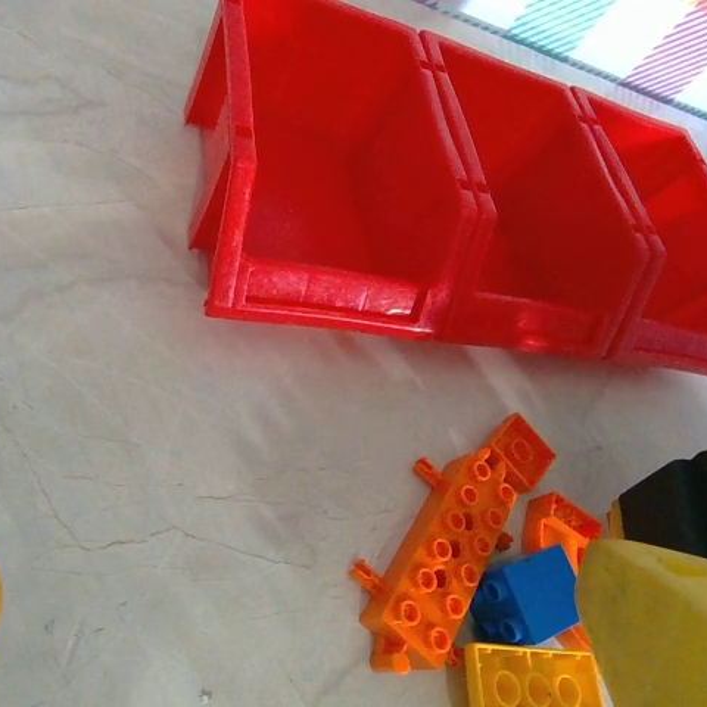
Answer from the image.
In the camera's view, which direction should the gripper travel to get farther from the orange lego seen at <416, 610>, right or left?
left
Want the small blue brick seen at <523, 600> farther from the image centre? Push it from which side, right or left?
left
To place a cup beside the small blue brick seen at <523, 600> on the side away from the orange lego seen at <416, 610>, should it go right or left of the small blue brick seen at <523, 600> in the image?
right
